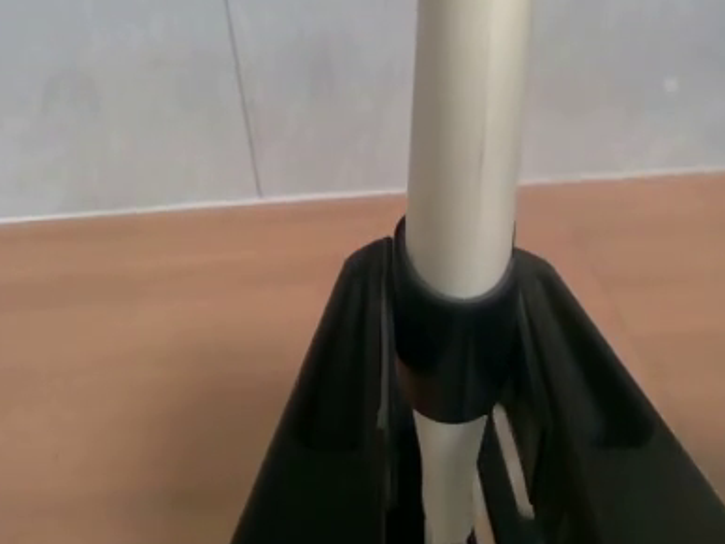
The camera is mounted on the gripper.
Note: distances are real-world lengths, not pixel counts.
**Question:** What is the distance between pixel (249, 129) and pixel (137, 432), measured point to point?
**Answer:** 351 millimetres

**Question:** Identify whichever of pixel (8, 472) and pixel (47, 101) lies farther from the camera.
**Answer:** pixel (47, 101)

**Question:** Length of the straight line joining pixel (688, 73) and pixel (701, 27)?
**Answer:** 53 millimetres

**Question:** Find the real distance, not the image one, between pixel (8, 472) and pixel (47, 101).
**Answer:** 370 millimetres

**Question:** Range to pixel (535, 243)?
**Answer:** 627 millimetres

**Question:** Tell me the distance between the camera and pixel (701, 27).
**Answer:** 635 millimetres

